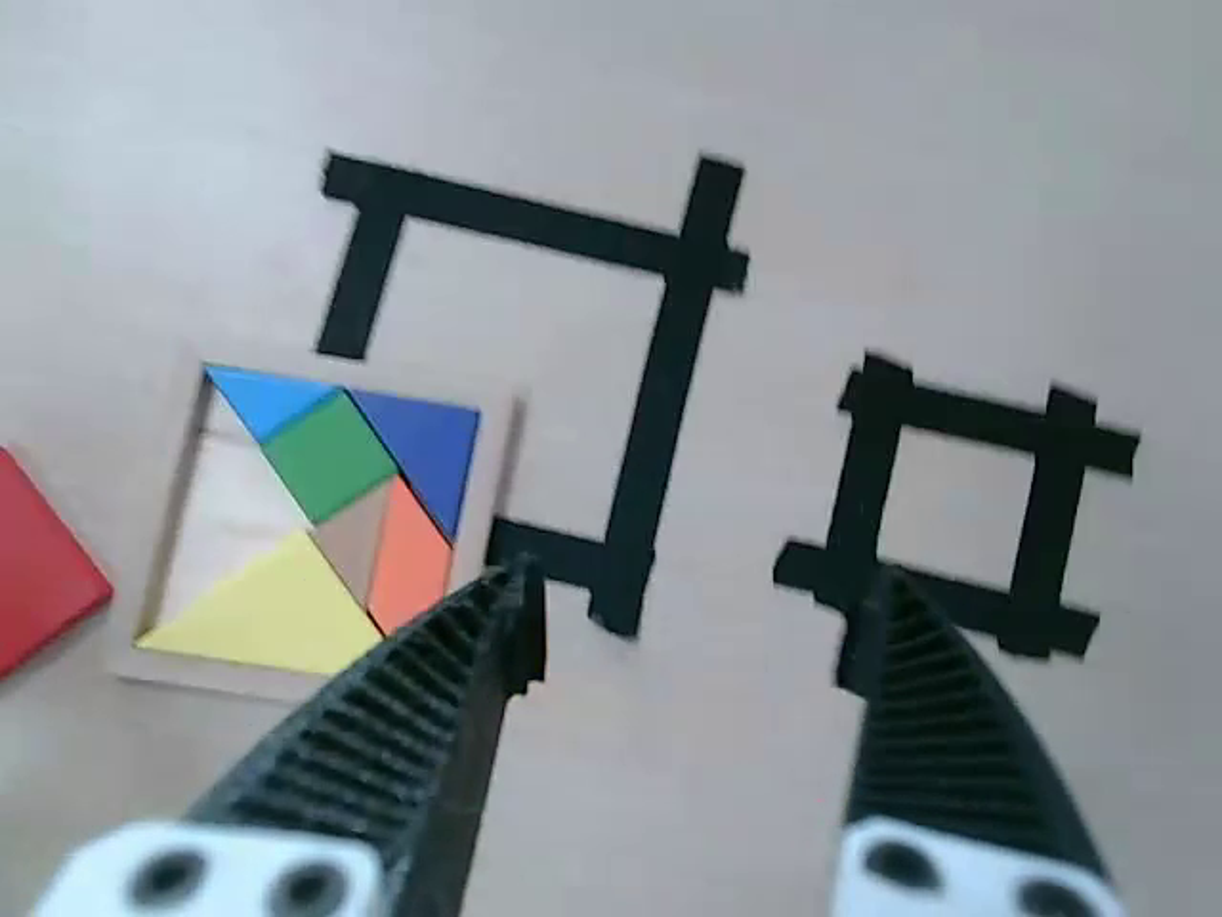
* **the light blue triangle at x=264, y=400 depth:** 11.8 inches
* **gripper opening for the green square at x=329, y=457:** 1.3 inches
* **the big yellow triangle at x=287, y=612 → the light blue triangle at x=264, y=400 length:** 2.9 inches
